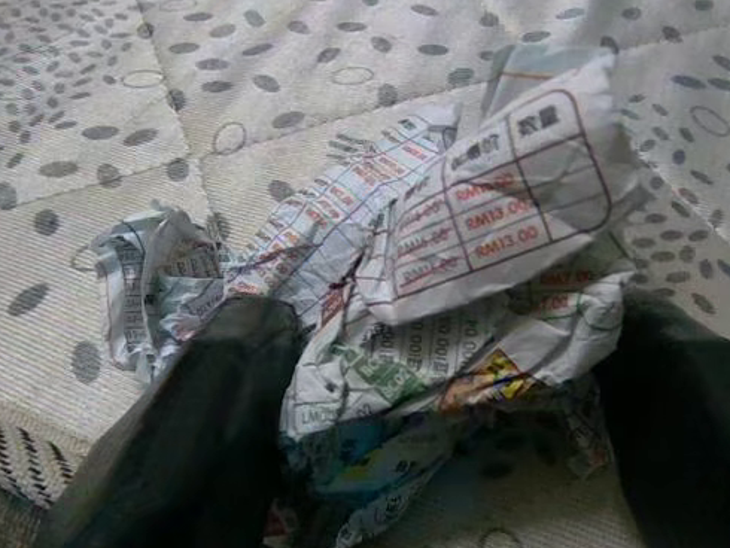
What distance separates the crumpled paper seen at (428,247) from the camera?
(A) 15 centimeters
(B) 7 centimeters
B

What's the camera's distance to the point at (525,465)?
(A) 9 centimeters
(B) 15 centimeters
A

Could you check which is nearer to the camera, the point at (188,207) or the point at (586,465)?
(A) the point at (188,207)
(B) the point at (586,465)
B

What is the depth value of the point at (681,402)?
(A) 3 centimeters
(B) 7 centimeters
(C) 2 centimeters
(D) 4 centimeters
B

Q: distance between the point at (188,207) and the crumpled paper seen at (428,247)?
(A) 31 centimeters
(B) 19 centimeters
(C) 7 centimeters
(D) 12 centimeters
C

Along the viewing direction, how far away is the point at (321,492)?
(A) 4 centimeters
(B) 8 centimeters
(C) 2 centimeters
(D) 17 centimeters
B

